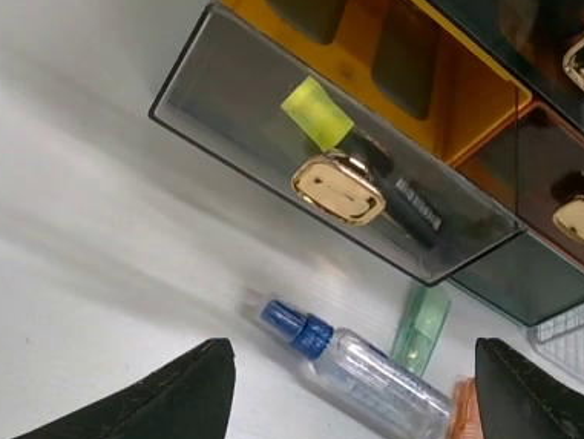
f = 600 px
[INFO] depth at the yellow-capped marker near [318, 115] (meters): 0.290
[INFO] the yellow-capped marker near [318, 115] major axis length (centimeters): 3.3
